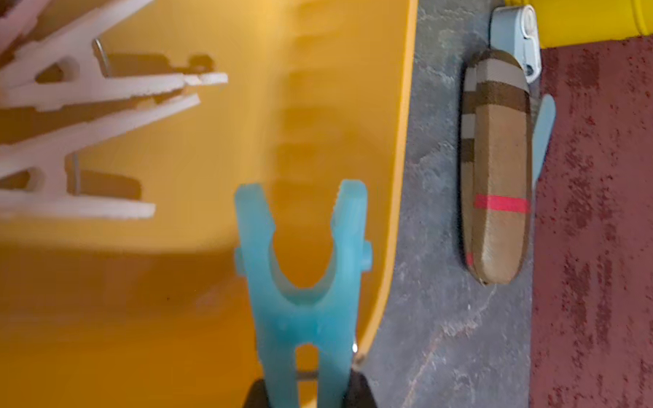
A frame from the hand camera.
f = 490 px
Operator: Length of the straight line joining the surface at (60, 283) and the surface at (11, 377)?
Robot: About 3.6 cm
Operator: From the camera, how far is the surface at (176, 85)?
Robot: About 16.7 cm
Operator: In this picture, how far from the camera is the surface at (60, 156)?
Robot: About 13.7 cm
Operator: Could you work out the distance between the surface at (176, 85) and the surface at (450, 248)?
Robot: About 25.5 cm
